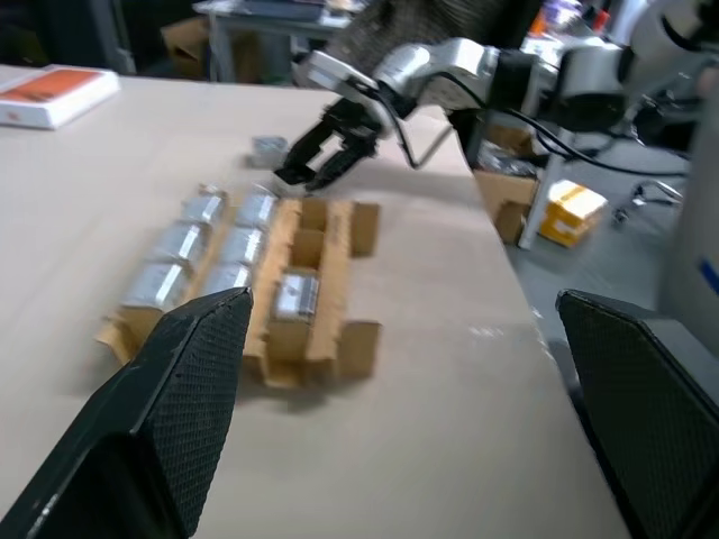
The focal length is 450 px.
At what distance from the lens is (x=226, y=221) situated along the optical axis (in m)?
0.350

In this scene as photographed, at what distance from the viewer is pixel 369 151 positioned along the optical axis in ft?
1.461

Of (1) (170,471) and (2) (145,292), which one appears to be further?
(2) (145,292)

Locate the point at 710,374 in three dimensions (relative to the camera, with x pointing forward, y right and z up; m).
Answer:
(0.064, 0.052, -0.015)

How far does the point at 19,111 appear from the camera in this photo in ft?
1.759

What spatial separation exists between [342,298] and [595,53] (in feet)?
1.050

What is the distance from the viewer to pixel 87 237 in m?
0.387

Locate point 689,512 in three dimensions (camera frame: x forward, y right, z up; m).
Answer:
(0.062, 0.047, -0.034)

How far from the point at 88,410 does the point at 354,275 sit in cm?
31.6

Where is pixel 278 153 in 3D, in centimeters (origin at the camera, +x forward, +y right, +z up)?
(50.6, -9.3, 13.8)

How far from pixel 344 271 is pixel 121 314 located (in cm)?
14.5

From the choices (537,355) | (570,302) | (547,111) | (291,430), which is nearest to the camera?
(570,302)

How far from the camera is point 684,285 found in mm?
271

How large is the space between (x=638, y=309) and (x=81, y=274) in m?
0.382

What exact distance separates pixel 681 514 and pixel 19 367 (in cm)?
33.6

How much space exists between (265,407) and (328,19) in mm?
1447

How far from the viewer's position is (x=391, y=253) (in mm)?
402

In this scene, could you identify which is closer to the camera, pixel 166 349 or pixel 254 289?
pixel 166 349

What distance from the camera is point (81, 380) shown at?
27.2 centimetres

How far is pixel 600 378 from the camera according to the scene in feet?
0.277

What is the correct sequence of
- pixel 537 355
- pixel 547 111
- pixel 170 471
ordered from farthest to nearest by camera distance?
pixel 547 111 → pixel 537 355 → pixel 170 471

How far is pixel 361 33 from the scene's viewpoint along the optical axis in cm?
103.2
